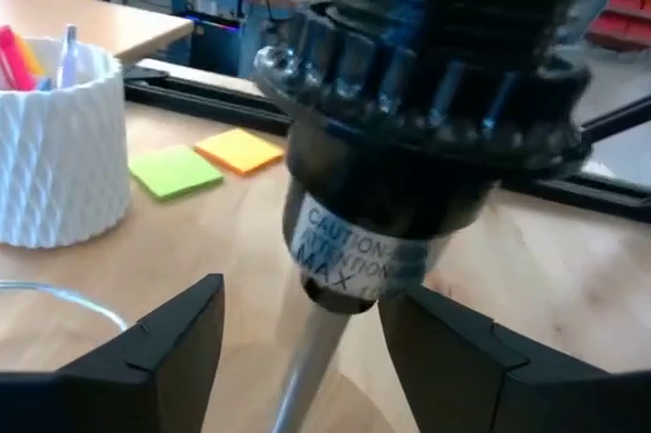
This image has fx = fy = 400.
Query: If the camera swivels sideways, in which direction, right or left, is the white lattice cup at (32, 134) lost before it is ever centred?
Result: right
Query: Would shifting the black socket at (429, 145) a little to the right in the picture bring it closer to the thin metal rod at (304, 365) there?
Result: no
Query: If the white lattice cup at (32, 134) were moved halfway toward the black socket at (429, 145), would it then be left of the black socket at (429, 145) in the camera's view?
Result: yes
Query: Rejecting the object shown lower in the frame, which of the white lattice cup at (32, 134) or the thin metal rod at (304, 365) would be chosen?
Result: the white lattice cup
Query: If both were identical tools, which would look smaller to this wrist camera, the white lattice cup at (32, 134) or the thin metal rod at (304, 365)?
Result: the white lattice cup
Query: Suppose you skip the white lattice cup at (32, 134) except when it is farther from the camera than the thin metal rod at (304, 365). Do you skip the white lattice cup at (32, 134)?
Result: no
